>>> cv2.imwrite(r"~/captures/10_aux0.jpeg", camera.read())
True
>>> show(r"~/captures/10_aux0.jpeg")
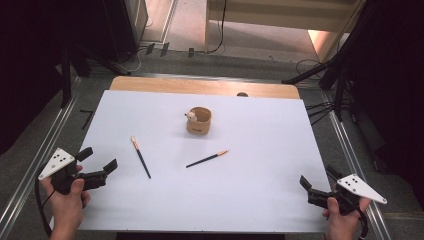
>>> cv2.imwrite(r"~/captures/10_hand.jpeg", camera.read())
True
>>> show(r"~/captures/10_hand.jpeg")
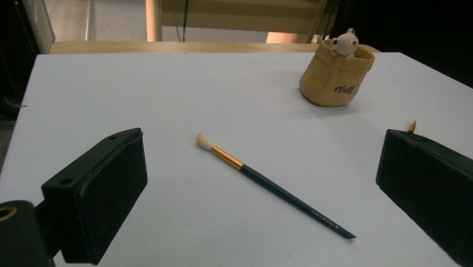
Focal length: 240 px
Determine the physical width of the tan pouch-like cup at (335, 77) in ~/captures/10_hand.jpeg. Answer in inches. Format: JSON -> {"result_in": 2.9}
